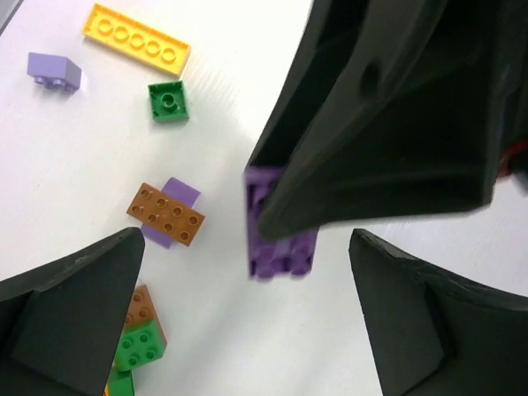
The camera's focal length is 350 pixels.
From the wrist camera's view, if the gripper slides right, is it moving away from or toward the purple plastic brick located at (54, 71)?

away from

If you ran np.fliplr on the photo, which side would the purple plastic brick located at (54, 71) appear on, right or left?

right

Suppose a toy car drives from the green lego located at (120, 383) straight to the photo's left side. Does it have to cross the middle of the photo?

no

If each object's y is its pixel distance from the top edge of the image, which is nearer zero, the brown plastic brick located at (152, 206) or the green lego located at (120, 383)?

the brown plastic brick

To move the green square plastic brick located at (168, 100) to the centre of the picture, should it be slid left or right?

right

